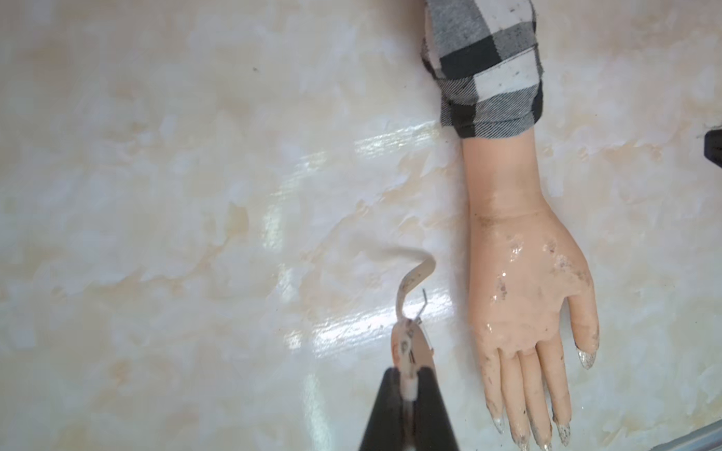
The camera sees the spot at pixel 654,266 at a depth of 0.251 meters.
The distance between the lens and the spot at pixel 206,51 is 0.208 meters.
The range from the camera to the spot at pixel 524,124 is 0.177 meters.
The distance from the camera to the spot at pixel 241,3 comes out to 0.202 meters.
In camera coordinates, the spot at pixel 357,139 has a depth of 0.221 meters.
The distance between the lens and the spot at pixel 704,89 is 0.220 meters.
